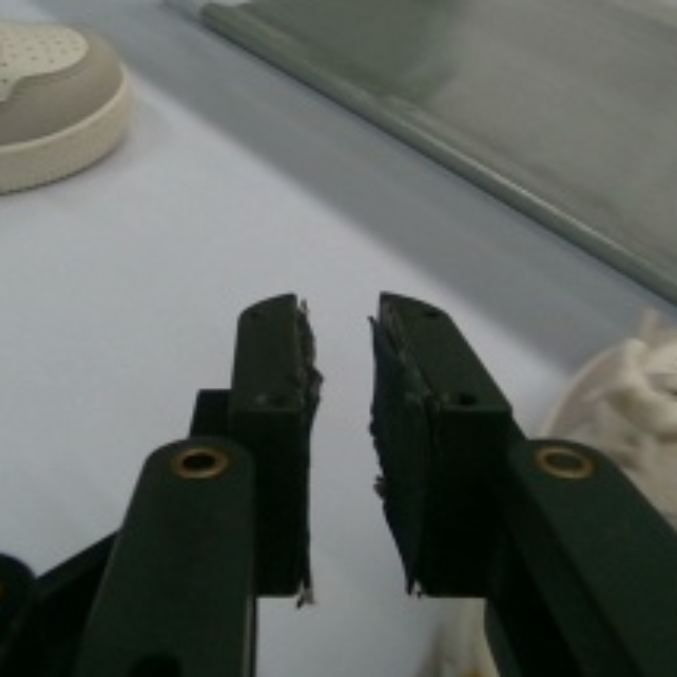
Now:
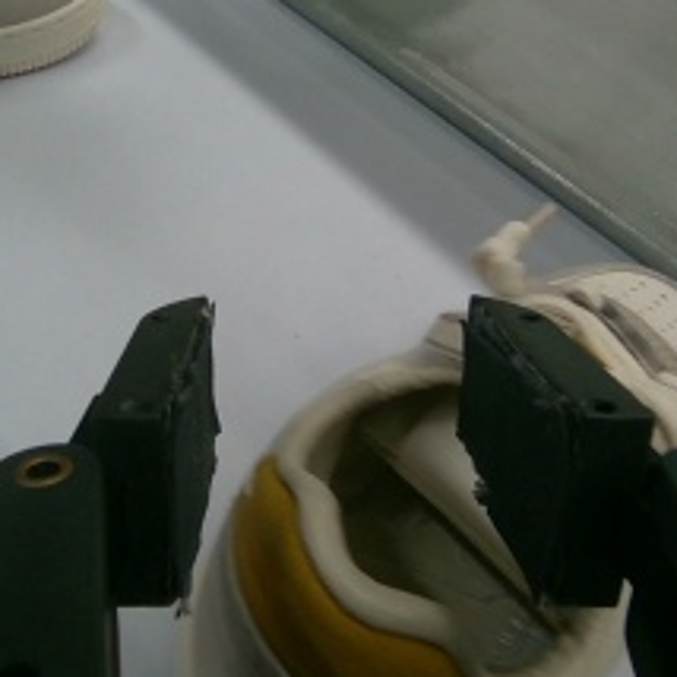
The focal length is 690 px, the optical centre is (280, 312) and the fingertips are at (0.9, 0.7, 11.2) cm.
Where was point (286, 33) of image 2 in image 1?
[310, 113]
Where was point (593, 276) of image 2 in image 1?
[665, 348]
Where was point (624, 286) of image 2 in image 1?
out of view
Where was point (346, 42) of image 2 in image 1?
[372, 119]
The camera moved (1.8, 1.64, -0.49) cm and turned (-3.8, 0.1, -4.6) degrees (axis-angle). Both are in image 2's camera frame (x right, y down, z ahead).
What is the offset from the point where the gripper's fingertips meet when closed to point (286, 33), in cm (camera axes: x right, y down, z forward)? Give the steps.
In image 1: (310, 113)
Lens distortion: small
Corrected for the turn = (310, 113) rotated by (3.8, -0.1, 4.6) degrees = (327, 66)
Parallax in x = 327 - 286 = 41 px
Pixels from centre = 327 - 280 = 47 px
Depth = (focal length * move right - pixels from centre * move ahead) / parallax = (690 * 1.8 - 47 * (-0.49)) / 41 = (1242 - (-23.03)) / 41 = 1265.03 / 41 = 30.9 cm
Right of the camera = (x - centre x) * depth / focal length = (286 - 280) * 30.9 / 690 = 0.3 cm
Down from the camera = (y - centre y) * depth / focal length = (33 - 312) * 30.9 / 690 = -12.5 cm
Offset = (right, down, depth) - fingertips = (0.3, -12.5, 30.9) - (0.9, 0.7, 11.2) = (-0.6, -13.2, 19.7) cm
Between the fingers? no
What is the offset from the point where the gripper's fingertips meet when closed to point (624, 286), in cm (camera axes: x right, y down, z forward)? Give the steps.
In image 1: out of view, so can't triangulate
Depth by eye ≈ 16.6 cm
Right of the camera = (x - centre x) * depth / focal length = (624 - 280) * 16.6 / 690 = 8.3 cm
Down from the camera = (y - centre y) * depth / focal length = (286 - 312) * 16.6 / 690 = -0.6 cm
Offset = (right, down, depth) - fingertips = (8.3, -0.6, 16.6) - (0.9, 0.7, 11.2) = (7.4, -1.3, 5.4) cm
Between the fingers? no
